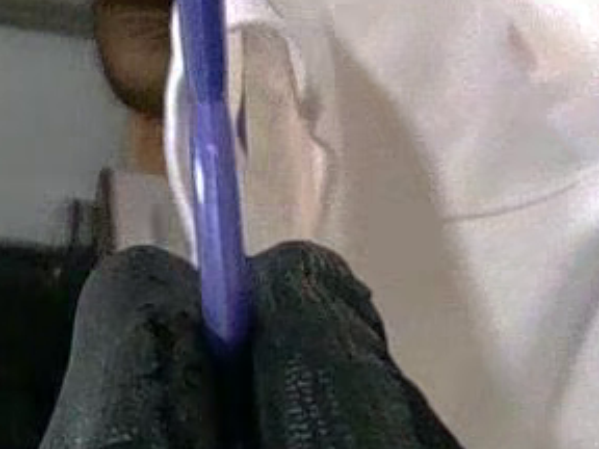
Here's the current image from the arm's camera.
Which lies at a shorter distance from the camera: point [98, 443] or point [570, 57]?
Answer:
Point [98, 443] sits closer.
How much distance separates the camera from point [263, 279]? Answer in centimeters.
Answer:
8.1 cm, roughly.
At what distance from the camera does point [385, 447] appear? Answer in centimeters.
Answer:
The camera is 6.3 cm from point [385, 447].
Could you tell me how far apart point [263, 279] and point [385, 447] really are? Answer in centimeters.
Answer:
Approximately 2.3 cm.
